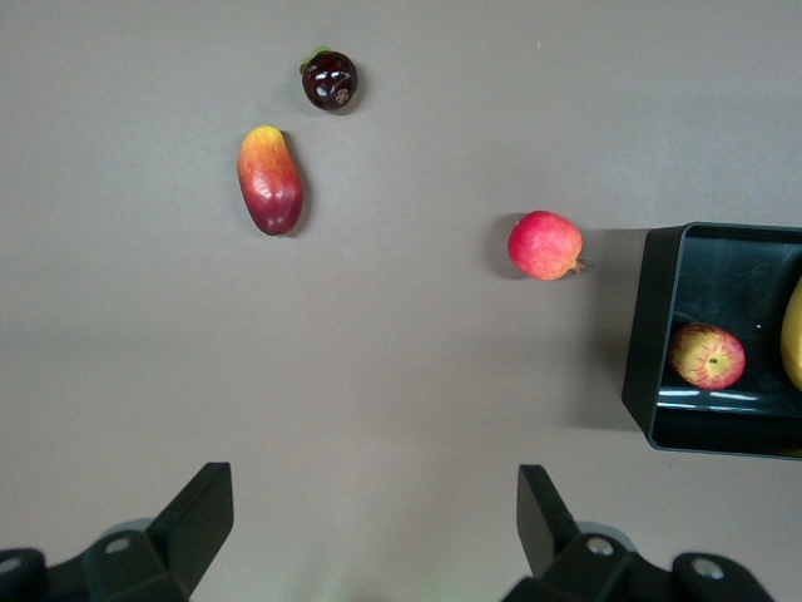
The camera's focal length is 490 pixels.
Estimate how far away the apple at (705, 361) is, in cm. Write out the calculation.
Actual size ~ 7.1 cm
Endpoints: (699, 388), (715, 326)
Size in the image = sqrt((715 - 699)**2 + (388 - 326)**2) = 64 px
Distance from the camera = focal length * actual size / size in the image = 490 * 7.1 / 64 = 54.4 cm
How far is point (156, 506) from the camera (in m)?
0.676
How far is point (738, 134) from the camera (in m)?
0.545
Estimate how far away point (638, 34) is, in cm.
53.2
